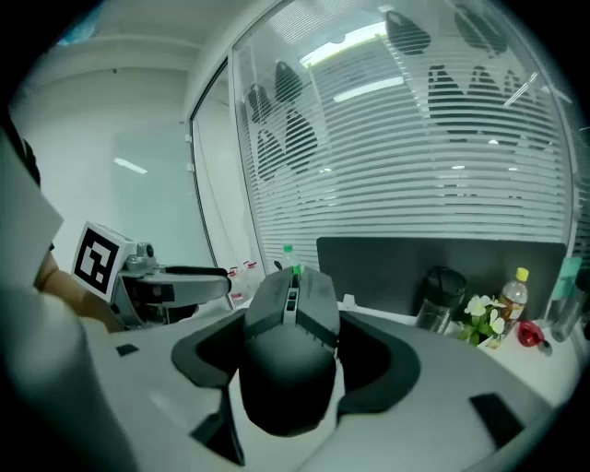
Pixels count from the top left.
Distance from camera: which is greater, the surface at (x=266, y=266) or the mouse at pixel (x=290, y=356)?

That's the surface at (x=266, y=266).

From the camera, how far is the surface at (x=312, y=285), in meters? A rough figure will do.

Around 0.11 meters.

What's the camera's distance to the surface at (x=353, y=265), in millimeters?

Depth: 384 millimeters.

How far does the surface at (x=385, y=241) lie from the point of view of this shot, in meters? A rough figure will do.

I'd estimate 0.31 meters.

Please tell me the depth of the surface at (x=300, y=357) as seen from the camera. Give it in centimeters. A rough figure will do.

Around 7 centimeters.

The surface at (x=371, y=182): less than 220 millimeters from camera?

No.

